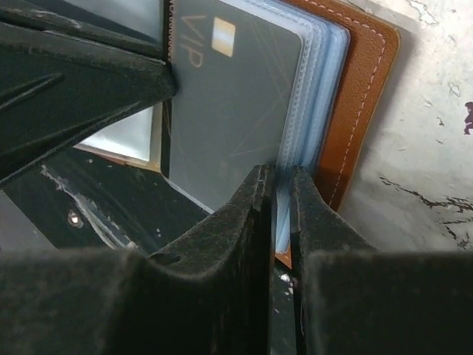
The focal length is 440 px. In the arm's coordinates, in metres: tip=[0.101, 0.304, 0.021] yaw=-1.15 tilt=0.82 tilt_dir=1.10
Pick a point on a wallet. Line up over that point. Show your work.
Wallet: at (374, 35)
Going straight down, the gripper lands at: (300, 166)
Gap right in the image ≈ 0.031 m
Gap up in the image ≈ 0.049 m
Image right, in the arm's axes = (cos(yaw), sin(yaw)) = (cos(-1.15), sin(-1.15)) = (0.408, -0.913)
Image up, in the arm's axes = (-sin(yaw), cos(yaw)) = (0.913, 0.408)
Move = gap right × image right + gap up × image up = 0.031 × (0.408, -0.913) + 0.049 × (0.913, 0.408) = (0.057, -0.008) m
Target = tip + move = (0.101, 0.304) + (0.057, -0.008) = (0.158, 0.296) m
Distance to move = √(0.057² + (-0.008)²) = 0.058 m
Already lined up (within 0.02 m)? 0.058 ≥ 0.02, so no
